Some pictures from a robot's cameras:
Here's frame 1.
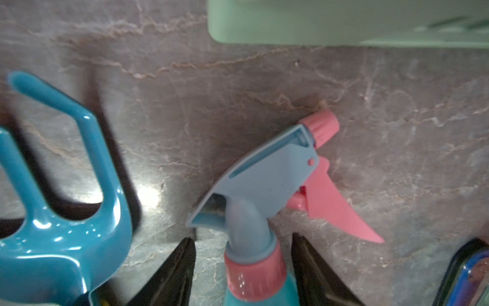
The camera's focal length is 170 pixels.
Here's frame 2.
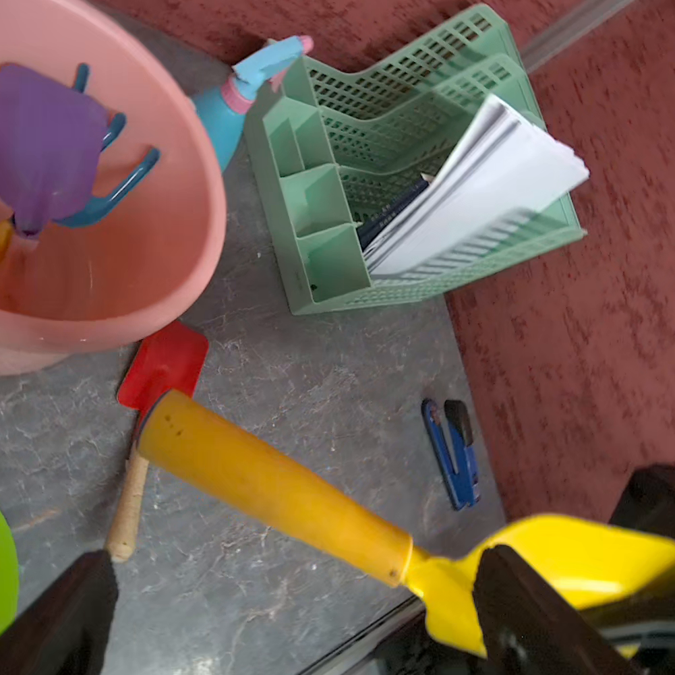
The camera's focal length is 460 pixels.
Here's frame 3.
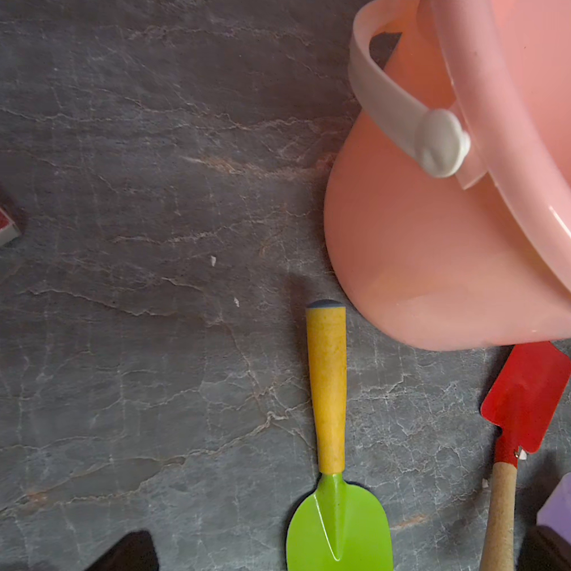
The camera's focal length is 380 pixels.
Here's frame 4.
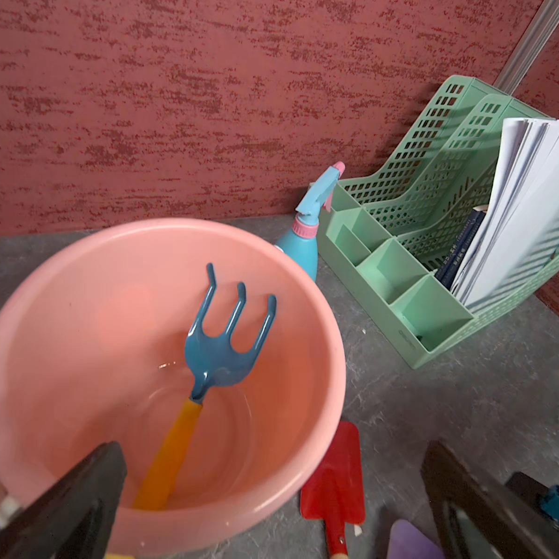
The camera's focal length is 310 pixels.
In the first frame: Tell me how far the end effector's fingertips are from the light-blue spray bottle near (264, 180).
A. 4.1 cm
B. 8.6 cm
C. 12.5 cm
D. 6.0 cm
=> A
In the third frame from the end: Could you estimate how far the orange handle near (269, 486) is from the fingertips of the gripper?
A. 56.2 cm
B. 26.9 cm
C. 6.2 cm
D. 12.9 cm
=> C
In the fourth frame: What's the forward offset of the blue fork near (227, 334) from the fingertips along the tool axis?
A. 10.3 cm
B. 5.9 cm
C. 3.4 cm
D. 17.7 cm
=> D
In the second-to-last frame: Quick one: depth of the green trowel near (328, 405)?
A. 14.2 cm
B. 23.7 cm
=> B
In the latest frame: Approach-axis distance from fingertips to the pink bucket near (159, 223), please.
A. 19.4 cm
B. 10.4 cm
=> A
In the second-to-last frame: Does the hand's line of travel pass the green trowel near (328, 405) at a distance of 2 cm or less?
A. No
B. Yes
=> A
